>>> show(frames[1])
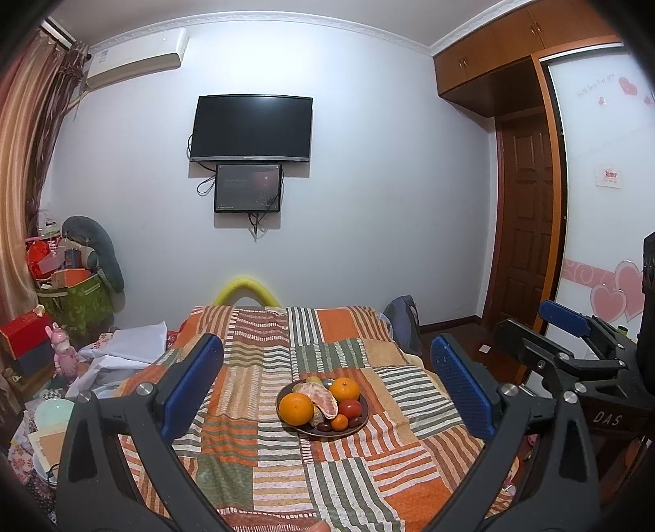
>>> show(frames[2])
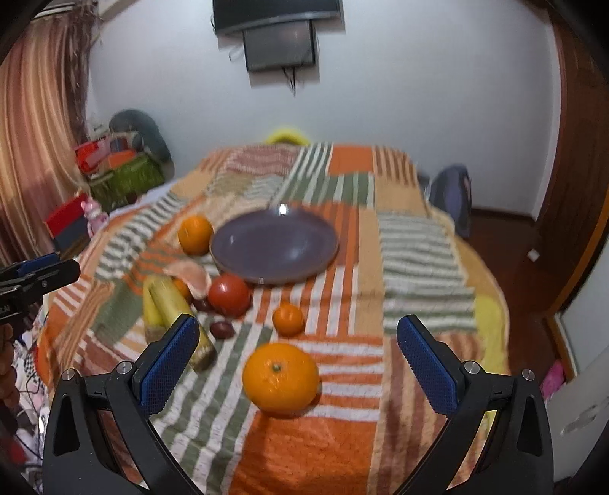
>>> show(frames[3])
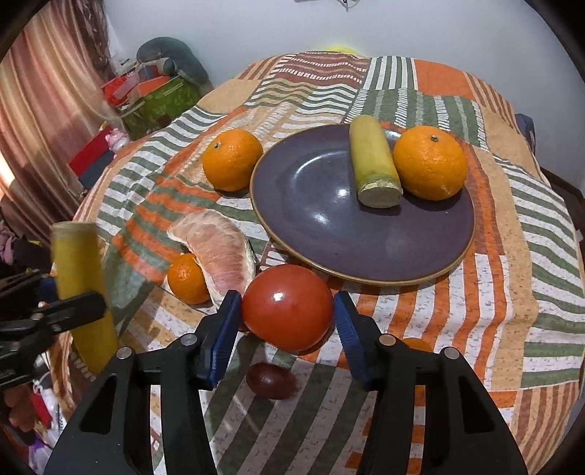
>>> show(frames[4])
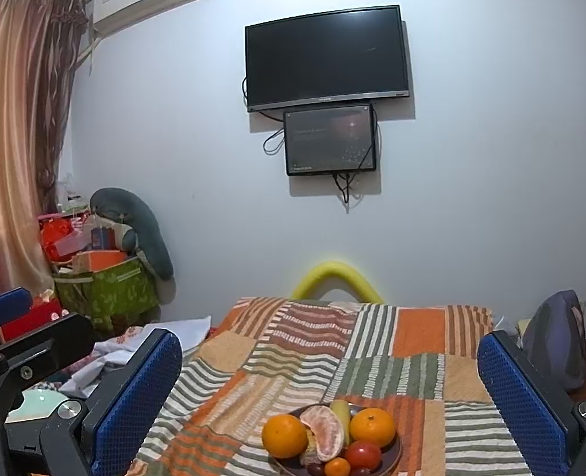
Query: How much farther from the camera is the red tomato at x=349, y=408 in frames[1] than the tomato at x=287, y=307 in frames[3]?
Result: 0.32 m.
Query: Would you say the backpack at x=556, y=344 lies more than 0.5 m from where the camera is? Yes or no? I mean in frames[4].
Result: Yes.
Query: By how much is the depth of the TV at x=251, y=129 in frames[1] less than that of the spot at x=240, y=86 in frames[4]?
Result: 0.32 m.
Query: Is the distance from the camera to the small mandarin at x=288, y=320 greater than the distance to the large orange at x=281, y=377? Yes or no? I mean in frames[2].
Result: Yes.
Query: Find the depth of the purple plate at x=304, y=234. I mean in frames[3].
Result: Approx. 0.15 m.
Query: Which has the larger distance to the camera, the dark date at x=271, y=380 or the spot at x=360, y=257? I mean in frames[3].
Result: The spot at x=360, y=257.
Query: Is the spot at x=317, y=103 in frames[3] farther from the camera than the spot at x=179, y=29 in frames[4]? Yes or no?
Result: No.
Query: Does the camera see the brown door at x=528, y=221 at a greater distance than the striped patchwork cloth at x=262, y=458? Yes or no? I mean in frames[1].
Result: Yes.
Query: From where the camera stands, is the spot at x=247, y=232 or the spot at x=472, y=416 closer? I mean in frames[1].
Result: The spot at x=472, y=416.
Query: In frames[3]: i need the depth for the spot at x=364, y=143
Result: Approx. 0.17 m.
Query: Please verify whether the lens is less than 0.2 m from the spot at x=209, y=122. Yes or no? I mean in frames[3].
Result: No.
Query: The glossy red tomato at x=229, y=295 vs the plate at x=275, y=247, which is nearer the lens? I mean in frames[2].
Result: The glossy red tomato.
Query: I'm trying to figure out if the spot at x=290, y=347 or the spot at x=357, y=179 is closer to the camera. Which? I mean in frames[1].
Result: The spot at x=290, y=347.
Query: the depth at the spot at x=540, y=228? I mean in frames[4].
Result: Approx. 1.31 m.
